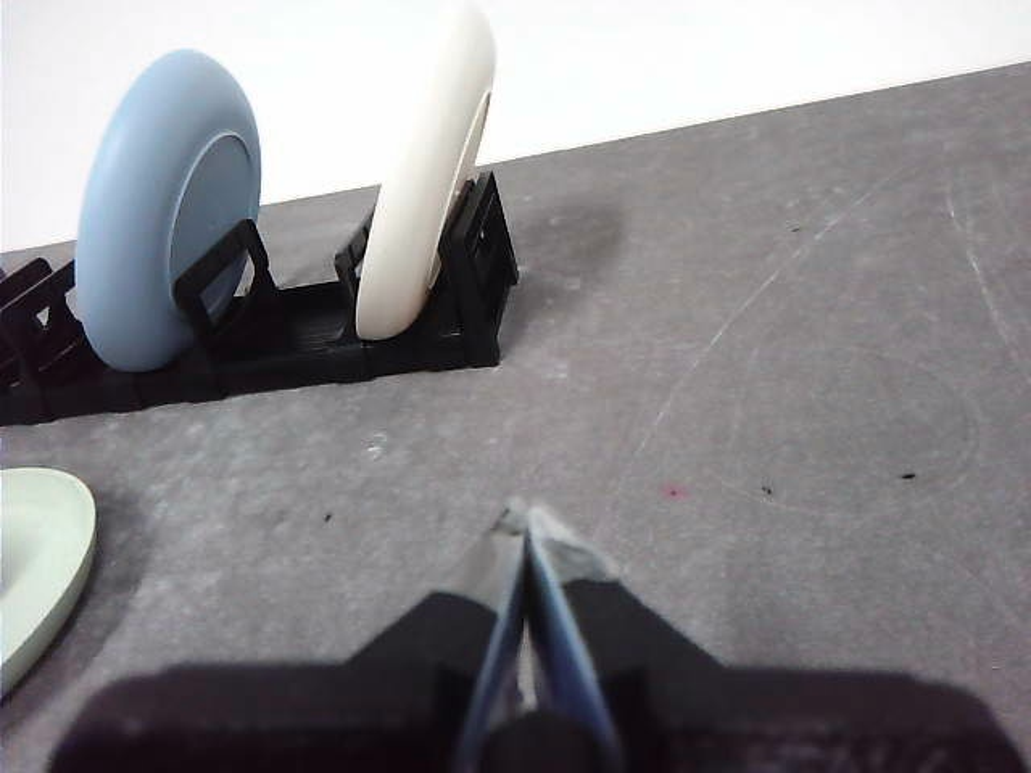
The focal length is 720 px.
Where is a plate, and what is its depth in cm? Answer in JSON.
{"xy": [178, 165], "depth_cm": 38.6}
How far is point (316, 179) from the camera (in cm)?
79.7
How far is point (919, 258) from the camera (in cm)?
41.4
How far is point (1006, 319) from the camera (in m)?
0.351
